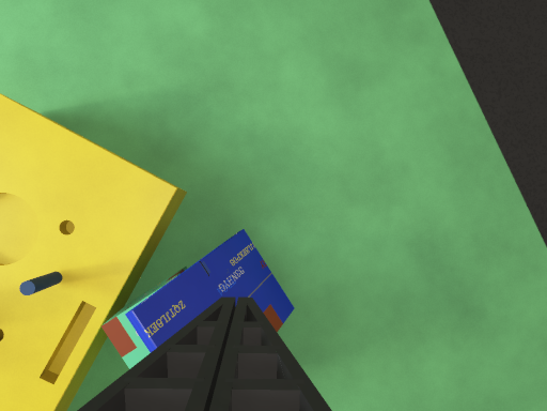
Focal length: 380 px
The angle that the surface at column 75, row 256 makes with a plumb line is 90 deg.
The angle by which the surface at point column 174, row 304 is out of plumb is 39 deg.
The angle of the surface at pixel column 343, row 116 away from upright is 90 deg.
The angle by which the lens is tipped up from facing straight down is 6 deg.
